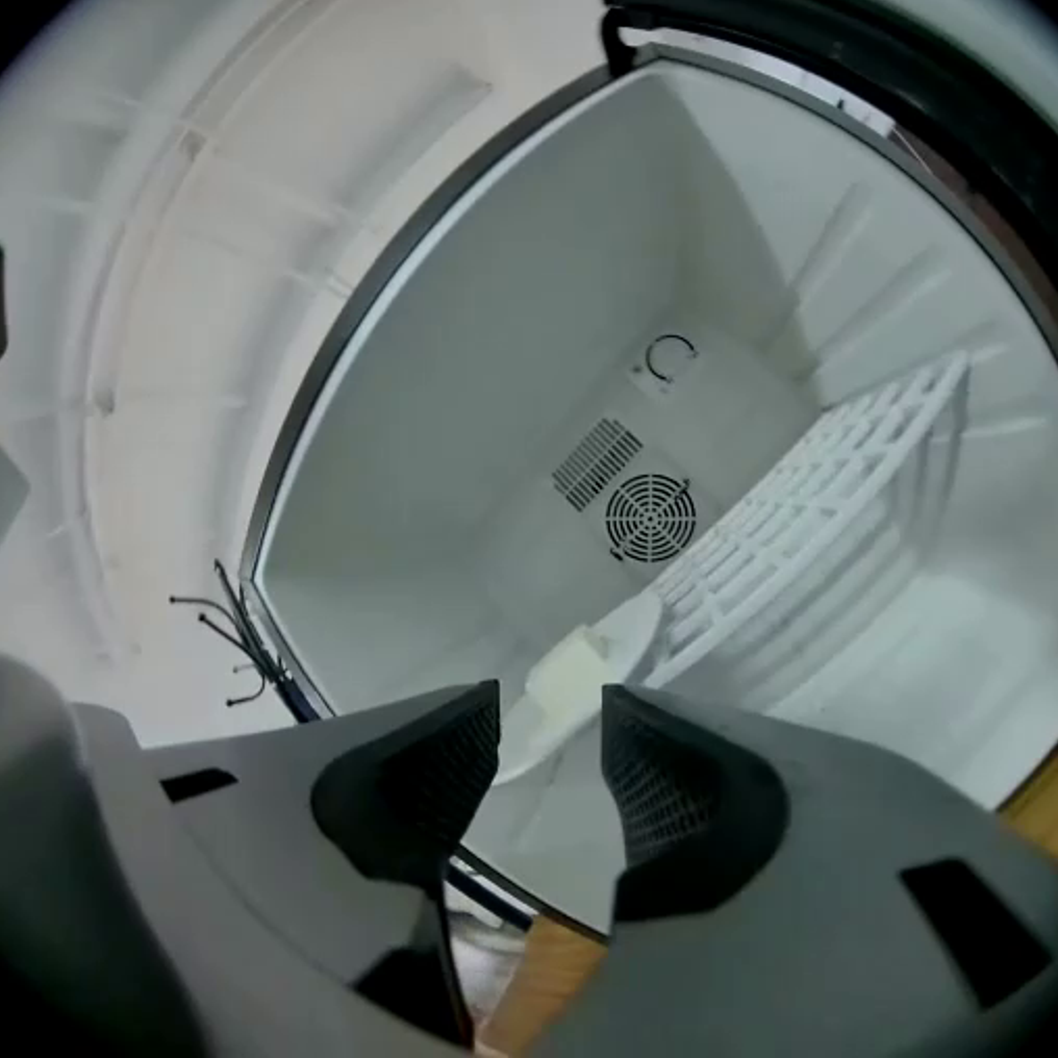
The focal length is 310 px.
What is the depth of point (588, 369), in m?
0.27
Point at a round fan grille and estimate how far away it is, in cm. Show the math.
Pixel: (646, 513)
Endpoints: (605, 518), (696, 518)
Size in pixels = 696 - 605 = 91 px
Real size ≈ 8.8 cm
Distance from the camera = focal length × real size / size in pixels = 310 × 8.8 / 91 = 30.0 cm
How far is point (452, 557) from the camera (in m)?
0.35
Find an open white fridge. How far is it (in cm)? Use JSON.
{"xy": [500, 409], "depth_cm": 23.9}
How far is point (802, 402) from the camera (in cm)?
23.6
